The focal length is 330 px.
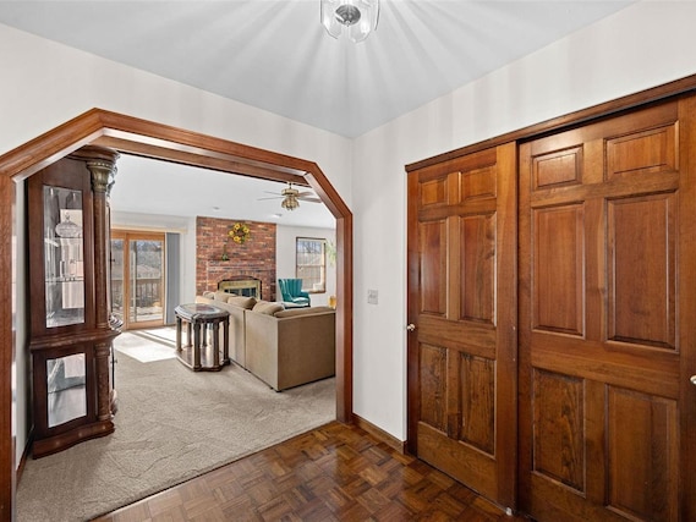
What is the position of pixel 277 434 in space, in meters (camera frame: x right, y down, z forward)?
(-0.56, 1.39, 2.67)

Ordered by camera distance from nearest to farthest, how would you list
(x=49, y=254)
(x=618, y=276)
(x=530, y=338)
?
(x=618, y=276), (x=530, y=338), (x=49, y=254)

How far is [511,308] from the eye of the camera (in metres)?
1.80

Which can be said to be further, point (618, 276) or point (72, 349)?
point (72, 349)

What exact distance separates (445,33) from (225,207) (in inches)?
218

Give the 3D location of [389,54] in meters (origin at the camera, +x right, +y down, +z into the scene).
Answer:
(0.22, -1.09, 1.73)

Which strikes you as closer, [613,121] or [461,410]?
[613,121]

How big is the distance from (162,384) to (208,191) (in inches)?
106

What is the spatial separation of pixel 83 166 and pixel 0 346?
159 cm

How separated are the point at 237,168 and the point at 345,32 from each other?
1366mm

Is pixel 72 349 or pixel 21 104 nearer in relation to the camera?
pixel 21 104

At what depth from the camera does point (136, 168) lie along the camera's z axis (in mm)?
3909

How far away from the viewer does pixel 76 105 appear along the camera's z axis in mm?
1774

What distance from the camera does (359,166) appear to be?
2.86m

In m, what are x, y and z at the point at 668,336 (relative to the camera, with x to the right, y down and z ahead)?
(1.32, 0.31, 1.32)

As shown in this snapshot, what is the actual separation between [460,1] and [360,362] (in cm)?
245

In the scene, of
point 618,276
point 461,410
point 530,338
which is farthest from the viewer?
point 461,410

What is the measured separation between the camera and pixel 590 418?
1546 mm

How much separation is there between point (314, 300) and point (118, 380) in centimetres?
575

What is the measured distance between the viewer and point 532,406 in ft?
5.73

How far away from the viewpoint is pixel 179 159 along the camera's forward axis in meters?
2.38

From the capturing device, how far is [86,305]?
2.66m

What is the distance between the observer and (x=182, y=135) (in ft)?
6.78
